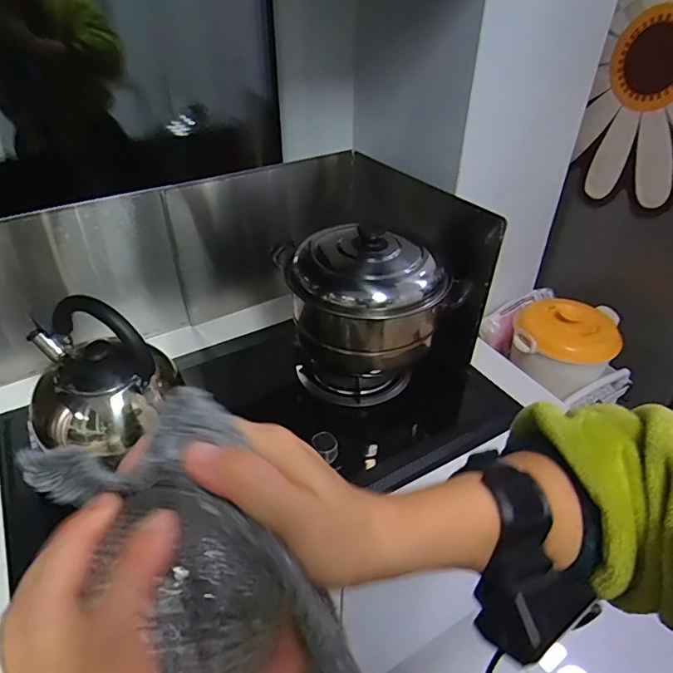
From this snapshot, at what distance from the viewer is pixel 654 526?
25.4 centimetres

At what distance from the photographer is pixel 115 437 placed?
0.645 m

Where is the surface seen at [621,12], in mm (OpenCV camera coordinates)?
(472, -538, 818)

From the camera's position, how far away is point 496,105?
116.2 centimetres

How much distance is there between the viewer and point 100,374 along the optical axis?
62.5 centimetres

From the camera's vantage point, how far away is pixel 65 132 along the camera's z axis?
58.11 inches

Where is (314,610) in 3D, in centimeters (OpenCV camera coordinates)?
(-0.9, 11.3, 20.4)

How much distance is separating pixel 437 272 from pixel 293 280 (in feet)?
0.751

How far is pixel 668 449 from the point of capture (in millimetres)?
260

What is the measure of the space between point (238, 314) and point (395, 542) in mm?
831

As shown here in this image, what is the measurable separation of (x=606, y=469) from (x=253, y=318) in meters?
0.805

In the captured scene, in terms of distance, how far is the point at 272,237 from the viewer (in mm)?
1191

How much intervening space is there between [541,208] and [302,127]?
0.557 m

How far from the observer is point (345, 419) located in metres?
0.918

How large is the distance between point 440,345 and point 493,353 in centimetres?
12.8

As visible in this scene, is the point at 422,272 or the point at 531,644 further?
the point at 422,272

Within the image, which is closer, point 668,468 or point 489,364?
point 668,468

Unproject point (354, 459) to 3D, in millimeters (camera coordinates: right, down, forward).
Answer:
(34, 234, 936)

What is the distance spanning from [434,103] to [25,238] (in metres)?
0.824

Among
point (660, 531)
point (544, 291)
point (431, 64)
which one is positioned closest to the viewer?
point (660, 531)

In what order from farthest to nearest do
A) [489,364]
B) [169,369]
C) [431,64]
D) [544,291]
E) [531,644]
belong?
1. [544,291]
2. [489,364]
3. [431,64]
4. [169,369]
5. [531,644]

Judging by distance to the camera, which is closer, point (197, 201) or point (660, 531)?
point (660, 531)

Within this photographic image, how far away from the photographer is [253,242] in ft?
3.895
